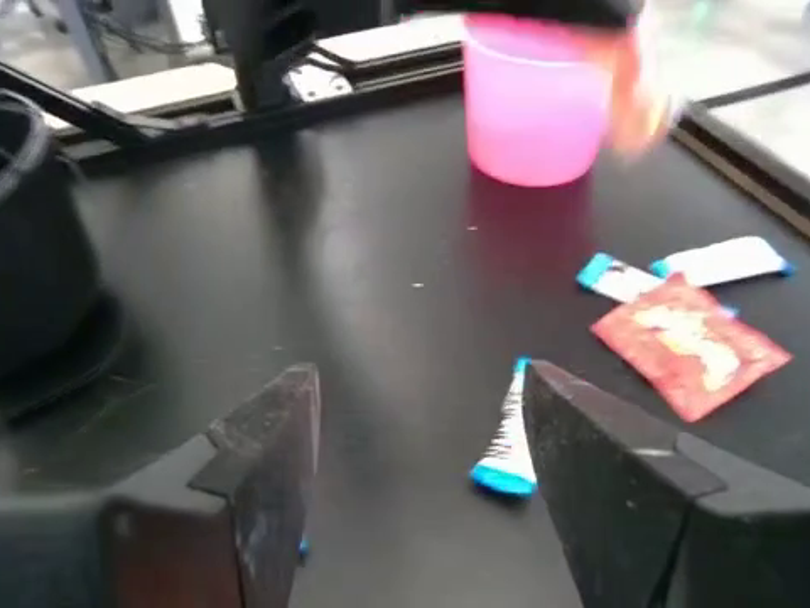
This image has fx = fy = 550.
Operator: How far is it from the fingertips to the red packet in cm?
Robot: About 30.0 cm.
